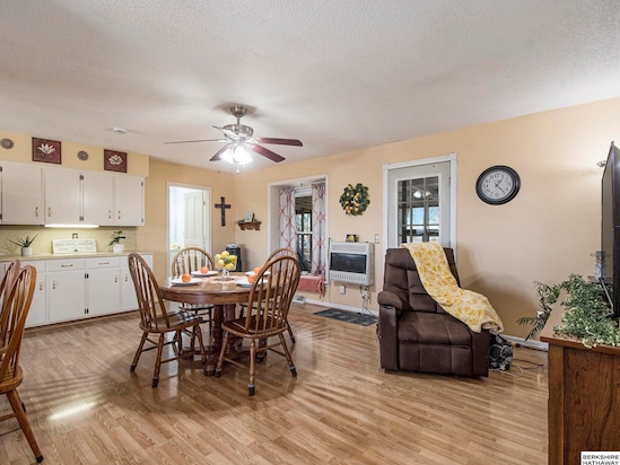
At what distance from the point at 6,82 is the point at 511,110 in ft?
15.0

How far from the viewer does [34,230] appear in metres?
4.23

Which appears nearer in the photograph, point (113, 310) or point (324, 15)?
point (324, 15)

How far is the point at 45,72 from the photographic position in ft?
7.87

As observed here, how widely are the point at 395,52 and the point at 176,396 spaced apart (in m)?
2.91

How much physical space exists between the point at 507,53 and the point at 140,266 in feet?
10.4

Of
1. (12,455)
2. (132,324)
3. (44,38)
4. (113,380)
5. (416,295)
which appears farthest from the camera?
(132,324)

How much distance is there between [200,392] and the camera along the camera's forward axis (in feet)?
7.79

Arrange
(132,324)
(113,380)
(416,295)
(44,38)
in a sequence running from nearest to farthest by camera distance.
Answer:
1. (44,38)
2. (113,380)
3. (416,295)
4. (132,324)

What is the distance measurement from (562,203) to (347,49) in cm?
264

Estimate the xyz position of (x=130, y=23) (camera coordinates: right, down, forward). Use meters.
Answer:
(-1.07, -1.25, 1.86)

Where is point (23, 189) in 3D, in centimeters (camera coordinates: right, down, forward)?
(-363, -55, 391)

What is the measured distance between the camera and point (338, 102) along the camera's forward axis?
303 centimetres

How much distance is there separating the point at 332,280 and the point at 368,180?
162cm

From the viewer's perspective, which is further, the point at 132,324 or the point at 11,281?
the point at 132,324

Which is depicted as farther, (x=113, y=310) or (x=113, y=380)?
(x=113, y=310)

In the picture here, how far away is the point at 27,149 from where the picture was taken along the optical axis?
12.9 ft

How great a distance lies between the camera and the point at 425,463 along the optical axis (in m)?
1.68

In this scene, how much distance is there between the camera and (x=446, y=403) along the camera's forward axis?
2.26 meters

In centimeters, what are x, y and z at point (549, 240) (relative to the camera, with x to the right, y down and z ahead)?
(241, 9, 327)

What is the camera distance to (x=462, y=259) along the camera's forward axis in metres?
3.82

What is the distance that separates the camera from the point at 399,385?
2516 mm

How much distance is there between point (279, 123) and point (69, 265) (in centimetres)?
329
